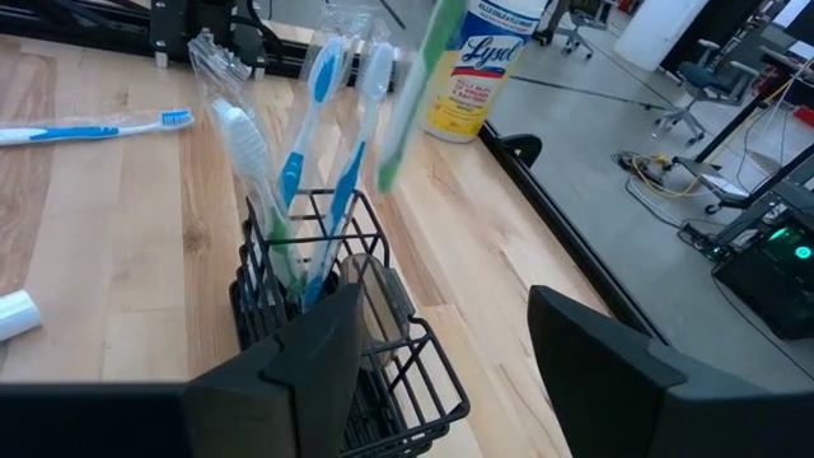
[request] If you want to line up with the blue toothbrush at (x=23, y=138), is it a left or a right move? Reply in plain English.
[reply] The lateral correction needed for the blue toothbrush at (x=23, y=138) is to the left.
